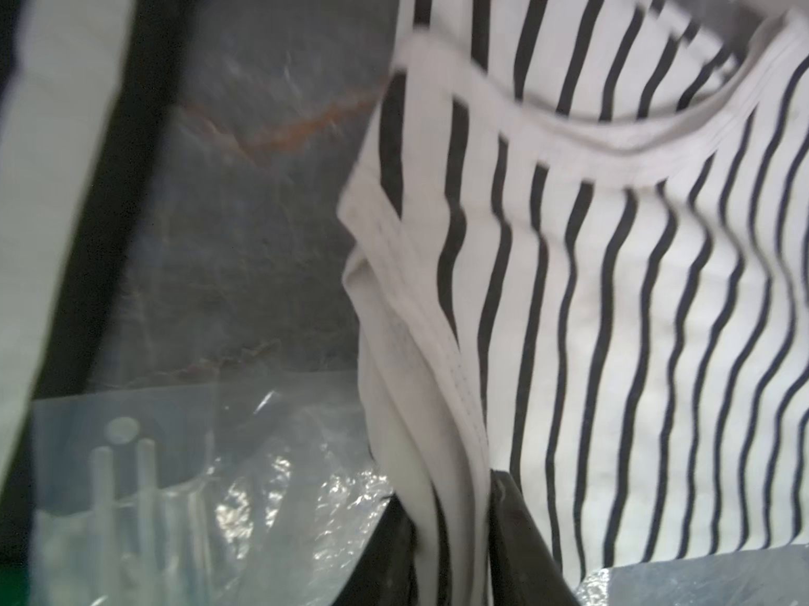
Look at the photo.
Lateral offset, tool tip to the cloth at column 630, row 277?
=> 2.8 inches right
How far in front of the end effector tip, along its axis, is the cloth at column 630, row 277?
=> about 2.6 inches
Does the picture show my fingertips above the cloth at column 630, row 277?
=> no
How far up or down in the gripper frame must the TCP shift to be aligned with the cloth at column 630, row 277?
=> 1.4 inches up
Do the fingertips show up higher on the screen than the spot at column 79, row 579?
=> yes
